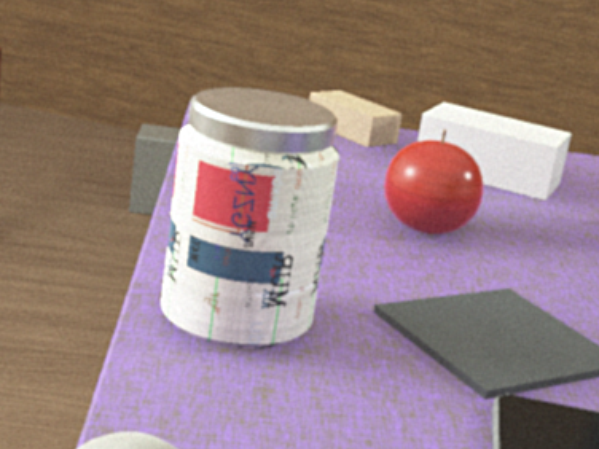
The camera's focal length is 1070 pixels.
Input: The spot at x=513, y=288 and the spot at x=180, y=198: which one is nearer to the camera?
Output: the spot at x=180, y=198
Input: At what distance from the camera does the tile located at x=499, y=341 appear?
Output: 609 mm
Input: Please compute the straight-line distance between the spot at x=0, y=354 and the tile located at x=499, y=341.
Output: 1536 mm
